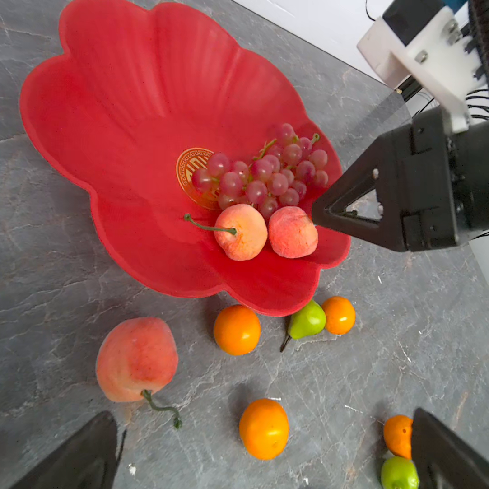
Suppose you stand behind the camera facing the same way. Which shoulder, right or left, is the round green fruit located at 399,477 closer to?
Right
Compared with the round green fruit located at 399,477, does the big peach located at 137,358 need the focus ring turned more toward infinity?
No
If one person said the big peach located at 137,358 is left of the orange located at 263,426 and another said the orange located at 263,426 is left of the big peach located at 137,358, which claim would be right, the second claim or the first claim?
The first claim
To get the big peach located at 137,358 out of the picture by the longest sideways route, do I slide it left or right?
Right
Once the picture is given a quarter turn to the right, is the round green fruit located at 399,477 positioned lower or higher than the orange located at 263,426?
Lower
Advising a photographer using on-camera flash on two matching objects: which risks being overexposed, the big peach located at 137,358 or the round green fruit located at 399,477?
The big peach
